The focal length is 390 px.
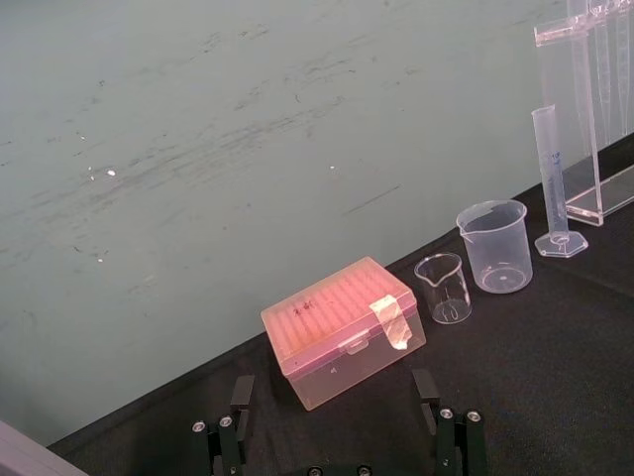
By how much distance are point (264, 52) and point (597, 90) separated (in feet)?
1.428

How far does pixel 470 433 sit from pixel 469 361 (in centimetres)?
18.3

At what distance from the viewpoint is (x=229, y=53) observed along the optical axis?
1.866ft

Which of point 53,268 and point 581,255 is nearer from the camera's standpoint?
point 581,255

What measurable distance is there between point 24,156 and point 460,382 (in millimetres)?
613

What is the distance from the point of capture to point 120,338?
25.78 inches

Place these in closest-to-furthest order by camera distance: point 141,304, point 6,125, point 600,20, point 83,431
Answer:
1. point 600,20
2. point 83,431
3. point 6,125
4. point 141,304

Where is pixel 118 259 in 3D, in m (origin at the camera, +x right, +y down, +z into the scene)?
(-0.317, 0.033, 0.614)

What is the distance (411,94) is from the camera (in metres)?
0.663

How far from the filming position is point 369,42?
0.618m

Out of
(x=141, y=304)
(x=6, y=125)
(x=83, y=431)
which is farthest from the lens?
(x=141, y=304)

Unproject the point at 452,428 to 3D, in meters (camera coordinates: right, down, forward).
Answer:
(0.043, 0.062, 0.128)

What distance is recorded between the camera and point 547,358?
0.859 feet

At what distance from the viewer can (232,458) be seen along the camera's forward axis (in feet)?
0.425

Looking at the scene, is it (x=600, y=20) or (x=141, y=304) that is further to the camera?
(x=141, y=304)

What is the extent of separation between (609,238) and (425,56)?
1.457ft

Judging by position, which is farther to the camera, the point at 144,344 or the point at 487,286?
the point at 144,344

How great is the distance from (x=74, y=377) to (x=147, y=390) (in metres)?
0.118

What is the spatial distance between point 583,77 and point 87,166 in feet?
1.979

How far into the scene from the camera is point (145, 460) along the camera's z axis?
36.7 centimetres

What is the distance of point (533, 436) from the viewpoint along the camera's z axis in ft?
0.724

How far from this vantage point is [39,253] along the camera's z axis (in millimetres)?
581

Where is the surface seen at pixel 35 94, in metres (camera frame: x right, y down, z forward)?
(-0.384, -0.193, 0.523)
